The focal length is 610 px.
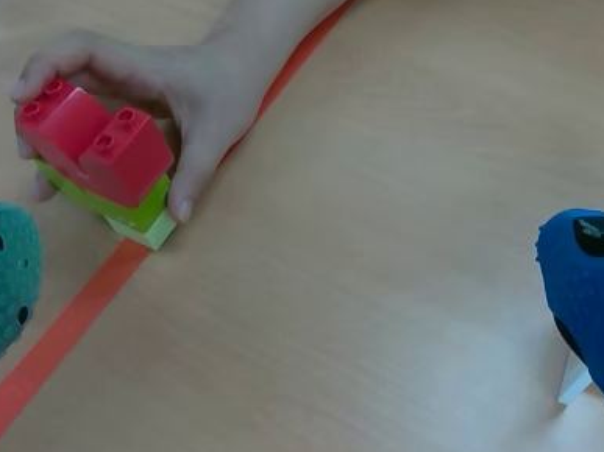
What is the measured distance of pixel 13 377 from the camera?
338mm

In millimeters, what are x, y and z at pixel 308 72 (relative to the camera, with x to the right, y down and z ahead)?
(5, -114, 452)

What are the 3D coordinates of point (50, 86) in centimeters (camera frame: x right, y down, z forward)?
(-12.6, -7.0, 31.5)

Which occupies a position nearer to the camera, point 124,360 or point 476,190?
point 124,360

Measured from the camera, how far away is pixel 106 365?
338 mm

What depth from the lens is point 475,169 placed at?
1.291ft

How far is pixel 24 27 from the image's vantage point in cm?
50.3

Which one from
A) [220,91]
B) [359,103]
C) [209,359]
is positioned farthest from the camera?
[359,103]

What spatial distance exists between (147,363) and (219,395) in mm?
44

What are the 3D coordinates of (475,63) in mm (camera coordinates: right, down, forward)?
(130, -122, 447)

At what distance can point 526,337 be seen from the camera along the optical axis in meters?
0.33

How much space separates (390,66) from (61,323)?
0.28 metres

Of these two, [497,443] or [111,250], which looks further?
[111,250]

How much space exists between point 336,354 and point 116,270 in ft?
0.46

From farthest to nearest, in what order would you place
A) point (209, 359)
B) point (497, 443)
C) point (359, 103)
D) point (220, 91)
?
point (359, 103) → point (220, 91) → point (209, 359) → point (497, 443)

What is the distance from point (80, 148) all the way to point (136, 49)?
7.6cm

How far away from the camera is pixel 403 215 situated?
37.8 cm

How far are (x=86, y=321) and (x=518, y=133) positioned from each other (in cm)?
29.9

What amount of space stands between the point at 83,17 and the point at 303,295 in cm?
31.3

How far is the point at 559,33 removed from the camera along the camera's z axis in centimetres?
46.0

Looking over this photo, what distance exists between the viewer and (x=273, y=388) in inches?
12.77

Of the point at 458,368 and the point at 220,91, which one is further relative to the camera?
the point at 220,91

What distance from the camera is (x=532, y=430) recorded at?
0.30 m
